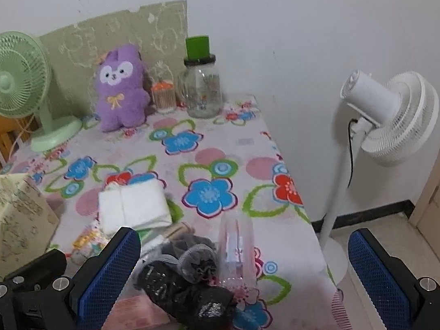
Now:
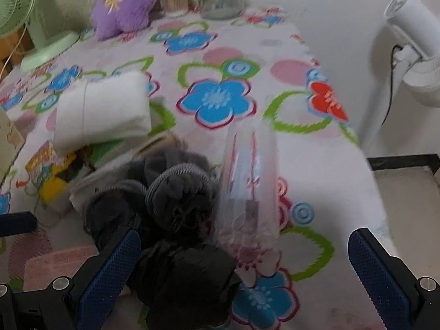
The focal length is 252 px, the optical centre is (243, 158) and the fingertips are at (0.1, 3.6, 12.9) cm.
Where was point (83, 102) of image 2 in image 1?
[121, 202]
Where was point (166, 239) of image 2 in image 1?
[192, 287]
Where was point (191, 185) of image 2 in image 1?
[204, 256]
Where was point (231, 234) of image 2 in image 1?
[229, 282]
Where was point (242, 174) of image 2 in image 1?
[232, 248]
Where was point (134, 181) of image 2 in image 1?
[168, 255]
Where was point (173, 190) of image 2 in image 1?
[195, 260]
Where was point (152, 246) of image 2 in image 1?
[185, 290]
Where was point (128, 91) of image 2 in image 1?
[153, 196]
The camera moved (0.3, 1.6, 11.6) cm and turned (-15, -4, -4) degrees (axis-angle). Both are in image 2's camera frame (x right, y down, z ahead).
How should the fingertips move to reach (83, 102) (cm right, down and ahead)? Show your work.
Match in image 1: (121, 202)
Lens distortion: too large to triangulate
Depth by eye ≈ 17.4 cm
Right of the camera ≈ -13.3 cm
Down from the camera ≈ -4.7 cm
Offset = (right, down, depth) − fingertips = (-13.3, -4.7, 17.4) − (0.1, 3.6, 12.9) = (-13.4, -8.3, 4.5) cm
Between the fingers? no
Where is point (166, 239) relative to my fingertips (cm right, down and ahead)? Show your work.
Match in image 1: (192, 287)
Lens distortion: too large to triangulate
Depth by eye ≈ 13.0 cm
Right of the camera ≈ -4.3 cm
Down from the camera ≈ 4.5 cm
Offset = (right, down, depth) − fingertips = (-4.3, 4.5, 13.0) − (0.1, 3.6, 12.9) = (-4.4, 0.9, 0.1) cm
Between the fingers? maybe
